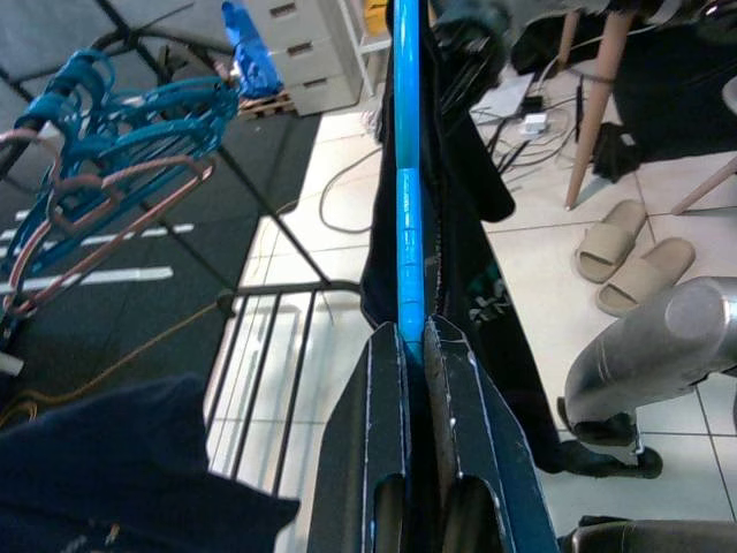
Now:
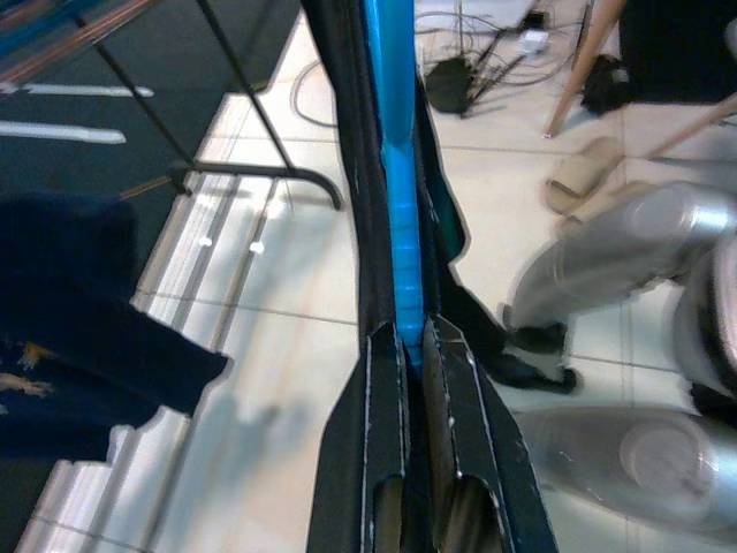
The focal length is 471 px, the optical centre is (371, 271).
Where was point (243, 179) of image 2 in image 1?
[283, 296]
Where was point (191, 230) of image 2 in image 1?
[240, 350]
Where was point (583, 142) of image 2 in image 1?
[604, 208]
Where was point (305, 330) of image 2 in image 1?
hidden
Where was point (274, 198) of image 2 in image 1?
[314, 310]
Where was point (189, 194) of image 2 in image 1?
[234, 316]
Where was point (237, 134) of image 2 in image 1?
[271, 253]
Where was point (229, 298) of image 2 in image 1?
[284, 415]
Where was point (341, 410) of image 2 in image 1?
on the gripper
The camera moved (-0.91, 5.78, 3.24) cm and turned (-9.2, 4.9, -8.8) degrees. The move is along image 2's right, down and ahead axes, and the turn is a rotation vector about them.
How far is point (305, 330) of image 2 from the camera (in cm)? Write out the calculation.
In image 1: hidden, so can't triangulate
Depth ≈ 106.8 cm
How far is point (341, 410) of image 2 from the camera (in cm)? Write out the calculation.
In image 1: it moves with the camera, so can't triangulate
Depth ≈ 7.9 cm
